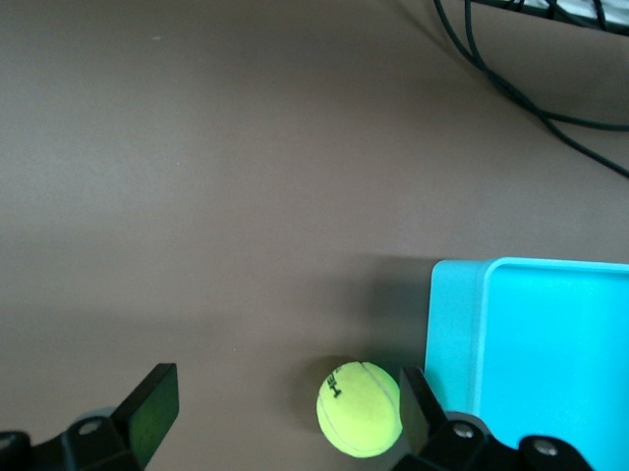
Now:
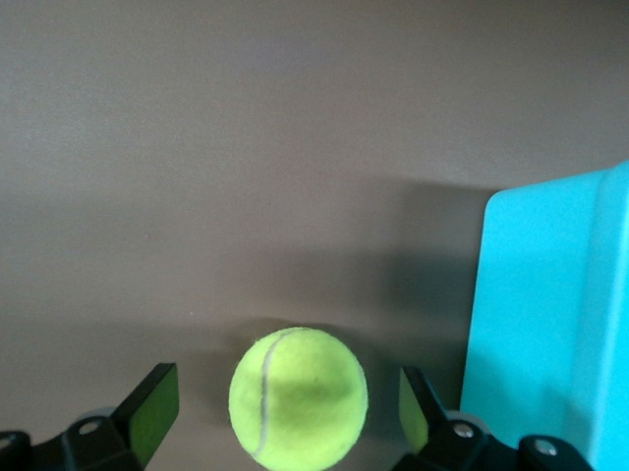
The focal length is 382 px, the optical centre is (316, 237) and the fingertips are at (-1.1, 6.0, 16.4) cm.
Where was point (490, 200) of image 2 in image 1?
[434, 268]
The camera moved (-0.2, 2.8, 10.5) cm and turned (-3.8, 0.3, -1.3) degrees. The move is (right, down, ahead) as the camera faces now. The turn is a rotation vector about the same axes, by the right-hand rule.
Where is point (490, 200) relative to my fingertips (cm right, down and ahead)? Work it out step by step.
Match in image 1: (434, 268)
Lens distortion: small
Corrected for the turn = (434, 268) rotated by (3.8, -0.3, 1.3) degrees = (431, 245)
Disparity in x = 431 − 490 = -59 px
Pixels from centre = 431 − 316 = 115 px
Depth = (focal length × move right − pixels from centre × move ahead) / disparity = (382 × (-0.2) − 115 × 10.5) / (-59) = (-76.4 − 1207.5) / (-59) = -1283.9 / (-59) = 21.8 cm
Right of the camera = (x − centre x) × depth / focal length = (490 − 316) × 21.8 / 382 = 9.9 cm
Down from the camera = (y − centre y) × depth / focal length = (200 − 237) × 21.8 / 382 = -2.1 cm
From the fingertips = (right, down, depth) − fingertips = (9.9, -2.1, 21.8) − (-1.1, 6.0, 16.4) = (11.0, -8.1, 5.4) cm
Between the fingers? no
